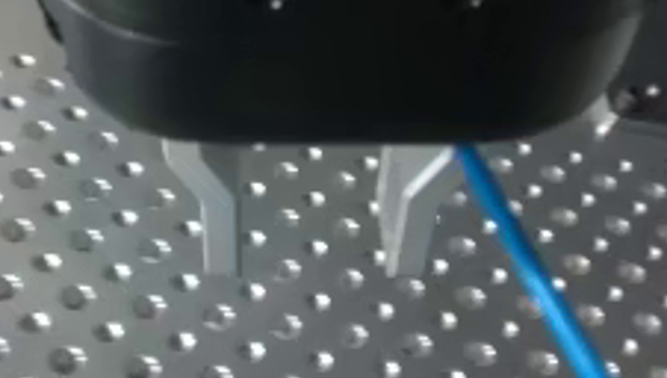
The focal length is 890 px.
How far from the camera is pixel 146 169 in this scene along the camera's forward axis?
281 millimetres

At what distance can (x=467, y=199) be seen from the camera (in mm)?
313

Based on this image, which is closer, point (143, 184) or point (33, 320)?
point (33, 320)

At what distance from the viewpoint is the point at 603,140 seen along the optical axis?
1.158 feet

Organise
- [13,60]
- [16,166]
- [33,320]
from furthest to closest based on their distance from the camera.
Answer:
[13,60]
[16,166]
[33,320]

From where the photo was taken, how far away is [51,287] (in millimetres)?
244

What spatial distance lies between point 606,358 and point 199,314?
0.128 meters

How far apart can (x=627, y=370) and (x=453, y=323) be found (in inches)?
2.19

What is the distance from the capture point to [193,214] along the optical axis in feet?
0.901

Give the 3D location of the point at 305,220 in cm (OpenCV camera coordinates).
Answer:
(-0.9, 1.0, 28.6)

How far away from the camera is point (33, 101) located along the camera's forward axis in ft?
0.934

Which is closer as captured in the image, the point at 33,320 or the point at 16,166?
the point at 33,320

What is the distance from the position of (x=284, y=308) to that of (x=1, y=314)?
0.080 m

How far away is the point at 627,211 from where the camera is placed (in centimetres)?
33.2

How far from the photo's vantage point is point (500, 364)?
27.2cm

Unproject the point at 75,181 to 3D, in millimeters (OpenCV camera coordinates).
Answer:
(-79, -2, 270)

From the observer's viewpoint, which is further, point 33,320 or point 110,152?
point 110,152

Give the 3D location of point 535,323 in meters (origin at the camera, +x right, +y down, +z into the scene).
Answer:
(0.063, 0.042, 0.286)

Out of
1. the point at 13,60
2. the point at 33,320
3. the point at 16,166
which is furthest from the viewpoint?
the point at 13,60

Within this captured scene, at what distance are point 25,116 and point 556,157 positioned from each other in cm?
18.9

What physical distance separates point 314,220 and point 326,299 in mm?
29

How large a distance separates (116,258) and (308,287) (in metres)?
0.058

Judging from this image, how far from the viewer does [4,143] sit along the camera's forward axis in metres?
0.271
